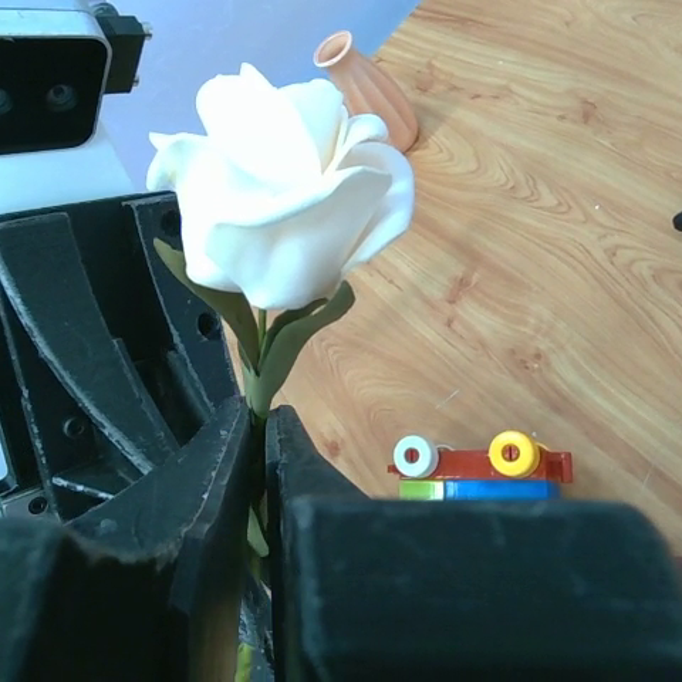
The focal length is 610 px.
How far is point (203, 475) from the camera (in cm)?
9.5
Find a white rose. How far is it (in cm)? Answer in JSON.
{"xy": [291, 183], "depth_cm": 10.4}
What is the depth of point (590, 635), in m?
0.030
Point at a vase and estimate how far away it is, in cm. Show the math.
Pixel: (371, 91)
Opposite edges: (321, 42), (414, 143)
Size in pixels = √((414 − 321)² + (143 − 42)²) = 137 px
Physical size ≈ 13.1 cm
Depth = focal length × physical size ÷ size in pixels = 610 × 13.1 ÷ 137 = 58.3 cm
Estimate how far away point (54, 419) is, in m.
0.171
